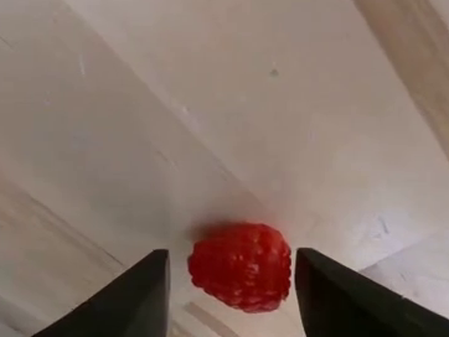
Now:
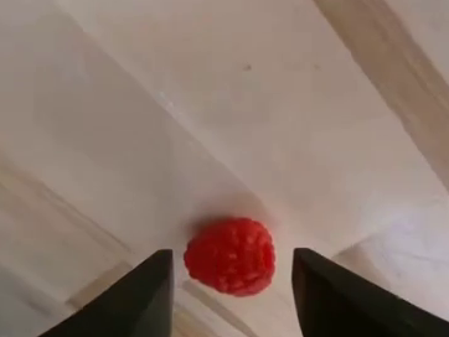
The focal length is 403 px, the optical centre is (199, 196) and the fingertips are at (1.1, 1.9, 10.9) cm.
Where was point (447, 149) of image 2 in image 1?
out of view
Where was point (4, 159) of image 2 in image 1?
out of view
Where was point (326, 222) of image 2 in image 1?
[343, 236]
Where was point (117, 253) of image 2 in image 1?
[110, 270]
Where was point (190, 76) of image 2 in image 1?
[206, 79]
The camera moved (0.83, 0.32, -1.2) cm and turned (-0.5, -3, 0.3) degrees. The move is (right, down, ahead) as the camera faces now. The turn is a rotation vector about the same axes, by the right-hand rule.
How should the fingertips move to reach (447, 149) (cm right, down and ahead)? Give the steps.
Match in image 1: out of view, so can't triangulate
Depth ≈ 10.7 cm
Right of the camera = (x − centre x) × depth / focal length = (447 − 199) × 10.7 / 403 = 6.6 cm
Down from the camera = (y − centre y) × depth / focal length = (149 − 196) × 10.7 / 403 = -1.2 cm
From the fingertips = (right, down, depth) − fingertips = (6.6, -1.2, 10.7) − (1.1, 1.9, 10.9) = (5.5, -3.1, -0.2) cm
Between the fingers? no
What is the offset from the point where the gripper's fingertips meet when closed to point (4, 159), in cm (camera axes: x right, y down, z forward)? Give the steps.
Match in image 1: out of view, so can't triangulate
Depth ≈ 11.9 cm
Right of the camera = (x − centre x) × depth / focal length = (4 − 199) × 11.9 / 403 = -5.8 cm
Down from the camera = (y − centre y) × depth / focal length = (159 − 196) × 11.9 / 403 = -1.1 cm
From the fingertips = (right, down, depth) − fingertips = (-5.8, -1.1, 11.9) − (1.1, 1.9, 10.9) = (-6.9, -3.0, 1.0) cm
Between the fingers? no
